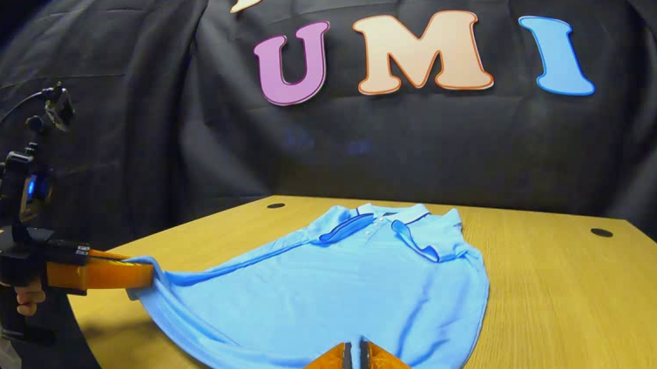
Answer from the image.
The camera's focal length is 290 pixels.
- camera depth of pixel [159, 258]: 45.8 centimetres
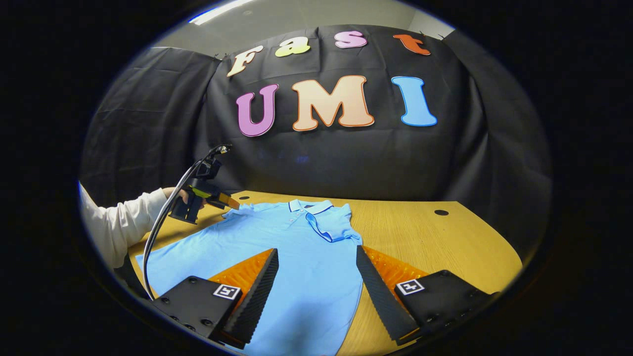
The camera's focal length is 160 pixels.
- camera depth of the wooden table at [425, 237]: 30.9 centimetres
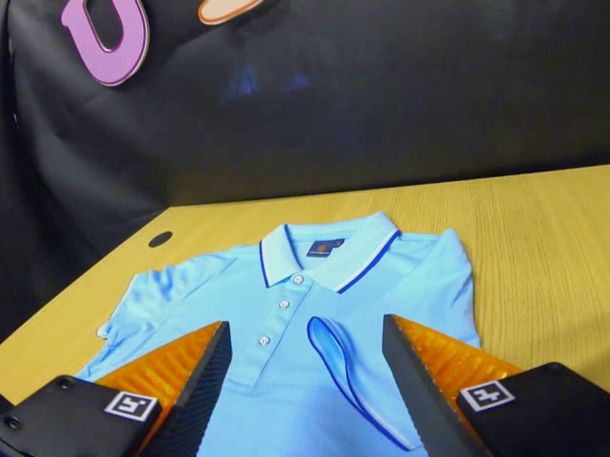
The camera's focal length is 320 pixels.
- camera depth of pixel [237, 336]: 28.0 centimetres
